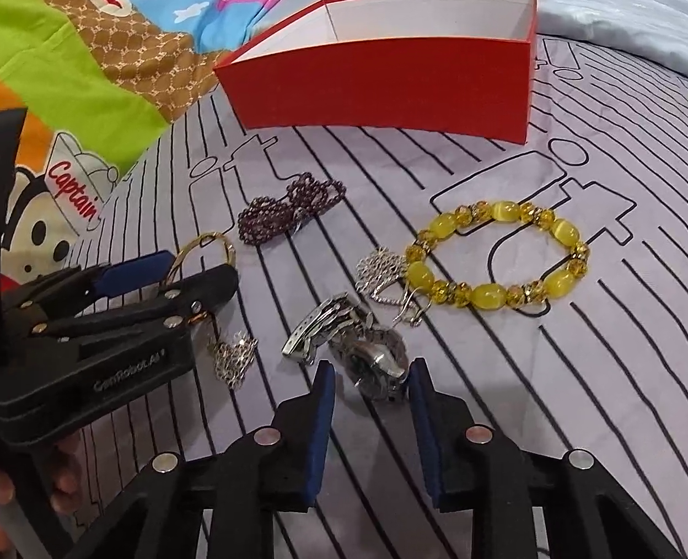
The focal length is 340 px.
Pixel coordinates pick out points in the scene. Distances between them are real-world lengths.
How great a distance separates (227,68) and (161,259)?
5.82 inches

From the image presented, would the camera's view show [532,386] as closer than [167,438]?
Yes

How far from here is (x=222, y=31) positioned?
408mm

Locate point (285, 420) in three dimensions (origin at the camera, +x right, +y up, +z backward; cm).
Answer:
(-1.6, -3.7, -8.4)

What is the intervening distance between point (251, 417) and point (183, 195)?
0.611ft

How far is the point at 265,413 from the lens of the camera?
0.136 metres

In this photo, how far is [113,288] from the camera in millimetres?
167

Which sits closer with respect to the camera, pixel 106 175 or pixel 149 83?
pixel 106 175

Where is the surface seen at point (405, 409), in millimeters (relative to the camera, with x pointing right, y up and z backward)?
(23, -49, -121)

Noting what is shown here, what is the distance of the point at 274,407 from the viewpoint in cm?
13.7

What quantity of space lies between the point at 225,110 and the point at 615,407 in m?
0.385

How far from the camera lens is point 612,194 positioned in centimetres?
13.4

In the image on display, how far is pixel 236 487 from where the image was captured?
0.057 m

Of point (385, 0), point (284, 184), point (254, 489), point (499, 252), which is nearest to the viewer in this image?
point (254, 489)

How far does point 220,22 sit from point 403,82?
18.24 inches

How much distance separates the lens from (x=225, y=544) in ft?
0.140

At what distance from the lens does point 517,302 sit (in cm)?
12.5
